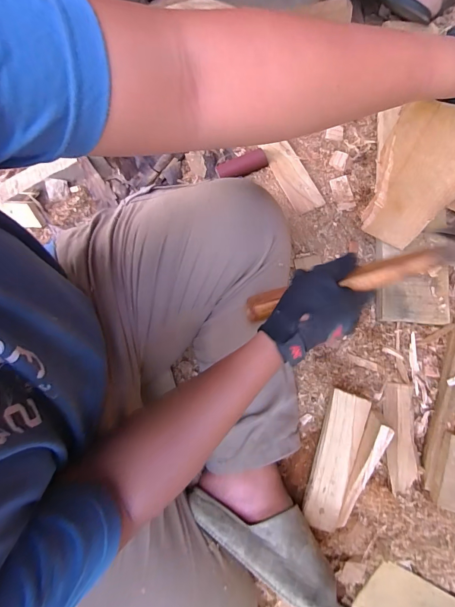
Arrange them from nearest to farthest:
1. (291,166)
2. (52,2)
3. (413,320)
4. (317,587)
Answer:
(52,2) → (317,587) → (413,320) → (291,166)

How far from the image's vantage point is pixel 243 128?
255 mm

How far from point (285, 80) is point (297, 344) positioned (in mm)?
254

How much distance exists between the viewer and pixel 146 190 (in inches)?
21.39

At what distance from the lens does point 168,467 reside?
37.3 cm

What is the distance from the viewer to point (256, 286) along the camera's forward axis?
1.571 feet

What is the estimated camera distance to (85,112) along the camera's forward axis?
0.209 meters

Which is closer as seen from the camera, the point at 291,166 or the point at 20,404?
the point at 20,404

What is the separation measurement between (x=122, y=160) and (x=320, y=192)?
401 millimetres

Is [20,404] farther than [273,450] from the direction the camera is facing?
No

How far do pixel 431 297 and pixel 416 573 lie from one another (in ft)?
1.617

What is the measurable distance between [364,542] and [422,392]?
272 mm

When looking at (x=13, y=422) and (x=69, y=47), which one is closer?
(x=69, y=47)

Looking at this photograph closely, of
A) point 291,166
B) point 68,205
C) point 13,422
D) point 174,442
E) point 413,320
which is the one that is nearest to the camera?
point 13,422

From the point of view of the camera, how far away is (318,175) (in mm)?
629

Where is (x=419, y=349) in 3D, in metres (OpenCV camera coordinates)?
(0.355, 0.080, 0.549)

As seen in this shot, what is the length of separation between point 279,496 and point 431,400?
0.300 metres

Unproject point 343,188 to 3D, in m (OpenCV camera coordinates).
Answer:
(0.240, -0.237, 0.606)

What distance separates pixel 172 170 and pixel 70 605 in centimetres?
65.4

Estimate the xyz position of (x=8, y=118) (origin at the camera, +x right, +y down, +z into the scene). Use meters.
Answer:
(-0.120, -0.108, 0.201)

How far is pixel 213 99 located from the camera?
0.234m

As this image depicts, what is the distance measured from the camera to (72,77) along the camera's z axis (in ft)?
0.643

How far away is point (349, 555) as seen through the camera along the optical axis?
567 mm
